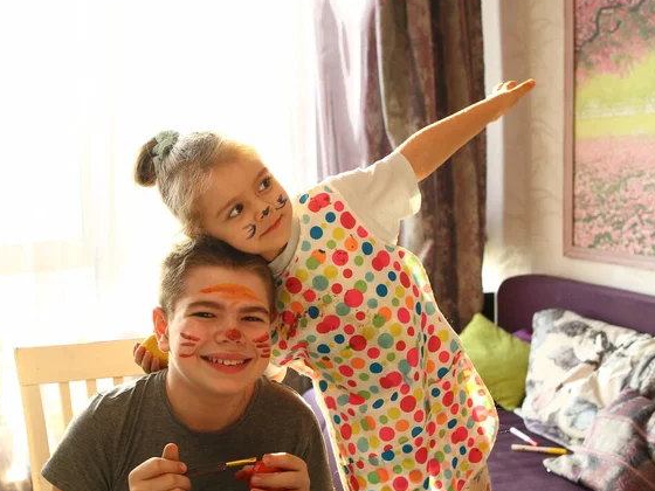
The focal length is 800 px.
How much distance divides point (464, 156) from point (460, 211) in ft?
0.76

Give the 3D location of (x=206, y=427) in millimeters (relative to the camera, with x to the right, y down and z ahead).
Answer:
(-201, 301, 1331)

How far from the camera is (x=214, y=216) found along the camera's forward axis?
1362mm

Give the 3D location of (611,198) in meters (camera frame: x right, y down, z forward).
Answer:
(1.00, -0.17, 2.83)

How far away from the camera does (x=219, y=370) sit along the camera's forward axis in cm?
126

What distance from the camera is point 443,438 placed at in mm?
1652

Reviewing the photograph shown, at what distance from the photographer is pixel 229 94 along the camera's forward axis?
3.14 m

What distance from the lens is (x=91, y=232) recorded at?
300 cm

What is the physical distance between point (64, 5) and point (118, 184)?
0.67 meters

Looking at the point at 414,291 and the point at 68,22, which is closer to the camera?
the point at 414,291

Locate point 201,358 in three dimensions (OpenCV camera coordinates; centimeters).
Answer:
(-20, 18, 127)

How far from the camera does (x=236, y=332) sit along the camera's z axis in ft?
4.18

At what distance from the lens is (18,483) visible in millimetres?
2930

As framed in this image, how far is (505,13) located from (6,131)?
2.06m

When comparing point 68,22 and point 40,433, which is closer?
point 40,433

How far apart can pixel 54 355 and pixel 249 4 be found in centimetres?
182

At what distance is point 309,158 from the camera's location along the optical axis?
3284mm

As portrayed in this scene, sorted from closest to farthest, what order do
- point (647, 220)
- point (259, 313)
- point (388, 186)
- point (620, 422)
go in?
point (259, 313) → point (388, 186) → point (620, 422) → point (647, 220)

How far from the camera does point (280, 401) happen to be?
4.62 feet

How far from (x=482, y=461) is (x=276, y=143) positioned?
6.19 feet

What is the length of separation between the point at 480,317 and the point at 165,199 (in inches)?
78.4

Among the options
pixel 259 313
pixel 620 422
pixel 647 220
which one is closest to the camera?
pixel 259 313

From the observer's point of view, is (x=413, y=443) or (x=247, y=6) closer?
(x=413, y=443)
